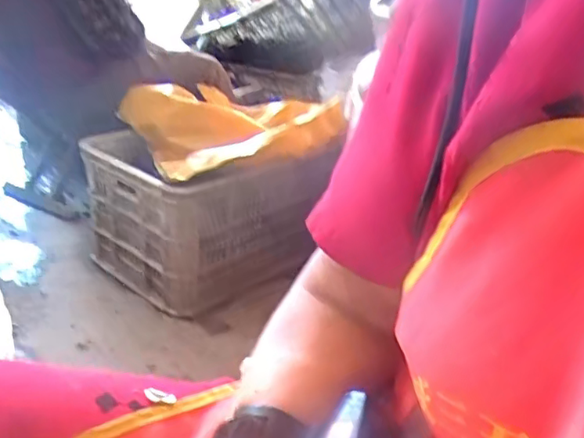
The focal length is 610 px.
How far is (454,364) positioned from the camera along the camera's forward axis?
22.2 cm

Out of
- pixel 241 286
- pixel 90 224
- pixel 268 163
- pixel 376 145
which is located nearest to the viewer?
pixel 376 145

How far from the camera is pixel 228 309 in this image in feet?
4.164

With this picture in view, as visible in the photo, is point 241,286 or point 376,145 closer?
point 376,145

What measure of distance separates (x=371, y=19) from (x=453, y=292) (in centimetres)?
156.8

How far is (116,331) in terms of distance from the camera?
1259 millimetres

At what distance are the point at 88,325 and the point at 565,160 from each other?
1198 mm

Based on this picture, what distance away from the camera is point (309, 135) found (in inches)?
47.05

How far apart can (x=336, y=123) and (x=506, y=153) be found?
1056mm

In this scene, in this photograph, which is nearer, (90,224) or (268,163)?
(268,163)

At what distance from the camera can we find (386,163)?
0.266m

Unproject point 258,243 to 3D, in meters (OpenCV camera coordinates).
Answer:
(-0.069, 0.051, 1.248)

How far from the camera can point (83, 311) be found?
50.15 inches

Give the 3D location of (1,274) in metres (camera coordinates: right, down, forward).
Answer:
(-0.665, 0.126, 1.385)

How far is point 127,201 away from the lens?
1289mm

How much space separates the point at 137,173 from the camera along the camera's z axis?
1.203 meters

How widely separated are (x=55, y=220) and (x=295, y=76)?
799mm

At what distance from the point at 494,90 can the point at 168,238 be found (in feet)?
3.312

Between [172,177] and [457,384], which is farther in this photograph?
[172,177]

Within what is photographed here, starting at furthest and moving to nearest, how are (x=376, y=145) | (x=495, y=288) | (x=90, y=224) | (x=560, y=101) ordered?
(x=90, y=224), (x=376, y=145), (x=495, y=288), (x=560, y=101)

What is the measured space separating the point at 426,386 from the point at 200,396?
0.224 meters

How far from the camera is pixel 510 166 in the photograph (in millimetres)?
204

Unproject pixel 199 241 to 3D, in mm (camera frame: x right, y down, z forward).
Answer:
(-179, 43, 1171)
